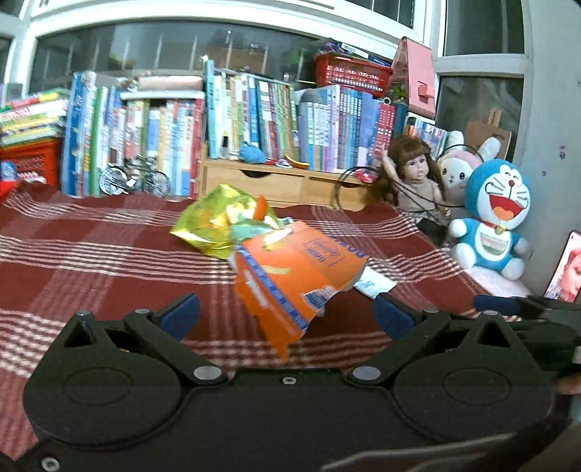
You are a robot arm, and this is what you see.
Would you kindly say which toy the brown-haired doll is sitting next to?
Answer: The brown-haired doll is next to a white plush toy.
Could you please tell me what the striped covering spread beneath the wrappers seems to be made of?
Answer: It seems to be made of woven fabric.
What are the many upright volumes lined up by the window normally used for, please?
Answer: Reading and studying
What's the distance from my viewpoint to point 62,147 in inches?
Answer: ~17 inches
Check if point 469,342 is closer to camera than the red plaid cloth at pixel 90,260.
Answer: yes
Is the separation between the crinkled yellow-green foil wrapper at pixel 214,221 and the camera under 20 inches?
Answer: yes
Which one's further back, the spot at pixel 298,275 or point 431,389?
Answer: the spot at pixel 298,275
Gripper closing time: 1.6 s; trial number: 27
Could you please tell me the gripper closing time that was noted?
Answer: The noted gripper closing time is 1.6 s.
